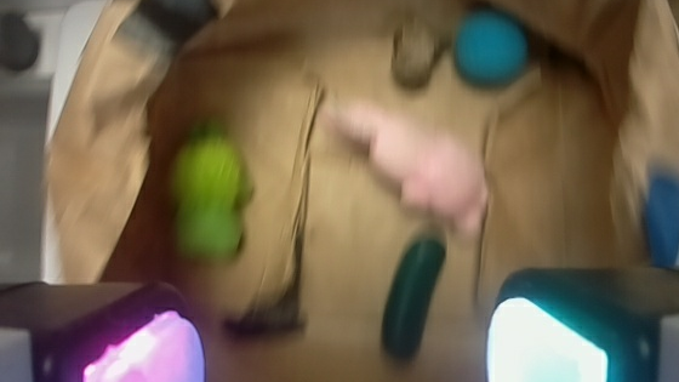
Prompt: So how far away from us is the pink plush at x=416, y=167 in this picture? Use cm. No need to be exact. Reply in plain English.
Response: The distance between the lens and the pink plush at x=416, y=167 is 20 cm.

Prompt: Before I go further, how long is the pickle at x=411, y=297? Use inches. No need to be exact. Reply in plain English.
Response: In the real world, the longest dimension of the pickle at x=411, y=297 is about 3 in.

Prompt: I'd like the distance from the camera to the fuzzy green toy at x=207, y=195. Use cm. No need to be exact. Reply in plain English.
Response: In camera coordinates, the fuzzy green toy at x=207, y=195 has a depth of 22 cm.

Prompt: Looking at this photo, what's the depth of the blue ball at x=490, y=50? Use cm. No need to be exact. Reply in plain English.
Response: The blue ball at x=490, y=50 has a depth from the camera of 22 cm.

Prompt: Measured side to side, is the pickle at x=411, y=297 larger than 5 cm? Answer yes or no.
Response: no

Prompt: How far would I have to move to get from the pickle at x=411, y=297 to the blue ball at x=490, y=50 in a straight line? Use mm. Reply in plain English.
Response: The pickle at x=411, y=297 and the blue ball at x=490, y=50 are 142 mm apart.

